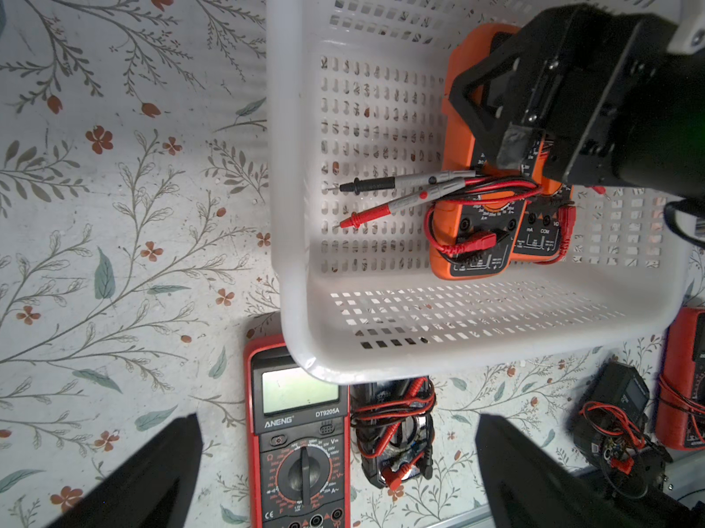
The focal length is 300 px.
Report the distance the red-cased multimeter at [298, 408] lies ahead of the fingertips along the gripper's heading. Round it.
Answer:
4in
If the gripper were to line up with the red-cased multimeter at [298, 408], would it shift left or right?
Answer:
left
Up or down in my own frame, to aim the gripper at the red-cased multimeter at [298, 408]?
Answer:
down
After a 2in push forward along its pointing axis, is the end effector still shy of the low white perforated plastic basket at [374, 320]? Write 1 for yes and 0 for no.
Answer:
1
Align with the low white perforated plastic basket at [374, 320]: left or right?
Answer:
right
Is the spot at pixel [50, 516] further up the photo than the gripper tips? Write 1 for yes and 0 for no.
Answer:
0
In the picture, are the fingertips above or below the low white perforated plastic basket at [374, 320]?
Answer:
below
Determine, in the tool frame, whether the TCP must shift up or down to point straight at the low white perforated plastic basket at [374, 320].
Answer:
down
